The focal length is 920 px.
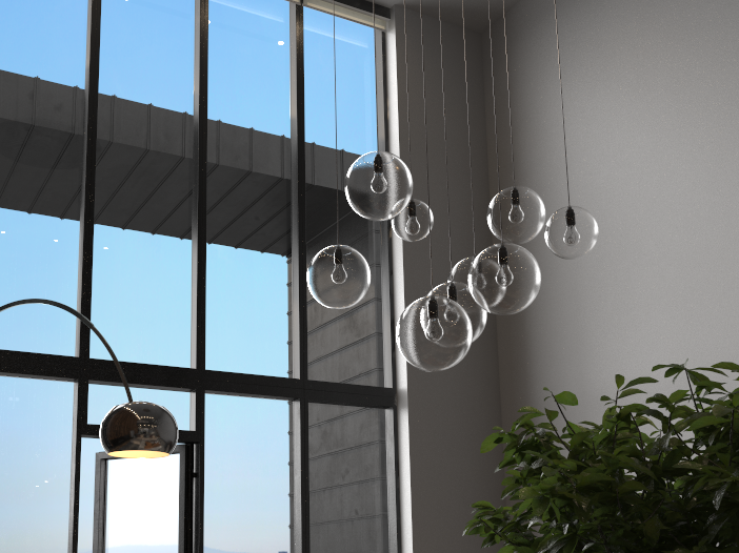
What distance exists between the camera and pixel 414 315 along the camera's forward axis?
111 inches

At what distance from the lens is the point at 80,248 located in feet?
21.7

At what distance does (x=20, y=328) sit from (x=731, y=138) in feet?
16.1

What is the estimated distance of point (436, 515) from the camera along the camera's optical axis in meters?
7.22

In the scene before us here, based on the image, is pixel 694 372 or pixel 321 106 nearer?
pixel 694 372

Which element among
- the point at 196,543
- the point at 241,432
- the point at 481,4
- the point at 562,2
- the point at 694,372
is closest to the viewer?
the point at 694,372

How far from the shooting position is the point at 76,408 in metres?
6.19

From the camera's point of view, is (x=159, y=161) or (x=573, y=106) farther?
(x=573, y=106)

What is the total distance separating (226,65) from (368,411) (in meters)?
3.05

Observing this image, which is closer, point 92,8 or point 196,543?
point 196,543

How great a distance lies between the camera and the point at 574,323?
7.29 m

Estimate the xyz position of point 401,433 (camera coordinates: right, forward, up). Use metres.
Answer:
(0.26, 7.41, -1.28)

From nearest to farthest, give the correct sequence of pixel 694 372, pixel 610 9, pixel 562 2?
pixel 694 372
pixel 610 9
pixel 562 2

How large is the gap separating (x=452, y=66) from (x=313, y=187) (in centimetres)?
187

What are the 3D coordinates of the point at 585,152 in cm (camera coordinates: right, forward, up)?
(169, 751, 95)

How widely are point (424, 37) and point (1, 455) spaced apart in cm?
517

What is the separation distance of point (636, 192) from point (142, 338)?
3763 millimetres

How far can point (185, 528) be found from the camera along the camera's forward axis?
639cm

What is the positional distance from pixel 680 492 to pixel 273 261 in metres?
6.91

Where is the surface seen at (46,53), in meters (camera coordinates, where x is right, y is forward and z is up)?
(-2.37, 6.96, 1.63)

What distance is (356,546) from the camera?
7.07 m

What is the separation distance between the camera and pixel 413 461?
23.8 ft

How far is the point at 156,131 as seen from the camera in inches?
285
